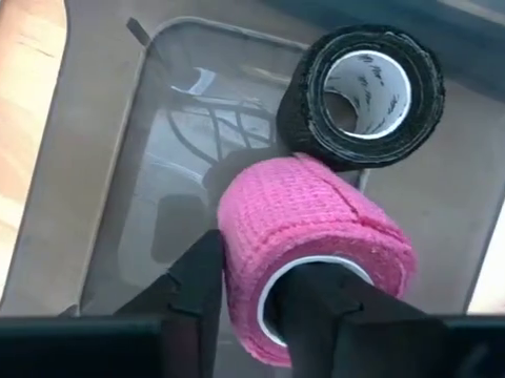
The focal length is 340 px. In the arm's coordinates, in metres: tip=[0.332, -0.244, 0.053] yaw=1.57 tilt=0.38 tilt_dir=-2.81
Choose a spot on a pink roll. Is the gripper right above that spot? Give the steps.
Pink roll: at (311, 247)
Where the gripper would land: (249, 245)
Offset right in the picture ≈ 0.016 m
Offset up in the picture ≈ 0.005 m
Picture right, in the arm's axes = (cos(yaw), sin(yaw)) = (cos(1.57), sin(1.57)) = (0.001, 1.000)
Picture up, in the arm's axes = (-sin(yaw), cos(yaw)) = (-1.000, 0.001)
Move = offset right × picture right + offset up × picture up = 0.016 × (0.001, 1.000) + 0.005 × (-1.000, 0.001) = (-0.005, 0.016) m
New position = tip + move = (0.332, -0.244) + (-0.005, 0.016) = (0.327, -0.228) m
Distance to move = √((-0.005)² + 0.016²) = 0.017 m
Lined up (within 0.02 m)? 0.017 < 0.02, so yes
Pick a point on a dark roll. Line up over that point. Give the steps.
Dark roll: at (366, 95)
Where the gripper would land: (249, 245)
Offset right in the picture ≈ 0.045 m
Offset up in the picture ≈ 0.056 m
Picture right, in the arm's axes = (cos(yaw), sin(yaw)) = (cos(1.57), sin(1.57)) = (0.001, 1.000)
Picture up, in the arm's axes = (-sin(yaw), cos(yaw)) = (-1.000, 0.001)
Move = offset right × picture right + offset up × picture up = 0.045 × (0.001, 1.000) + 0.056 × (-1.000, 0.001) = (-0.056, 0.045) m
New position = tip + move = (0.332, -0.244) + (-0.056, 0.045) = (0.276, -0.199) m
Distance to move = √((-0.056)² + 0.045²) = 0.072 m
Lined up before the move (within 0.02 m)? 0.072 ≥ 0.02, so no
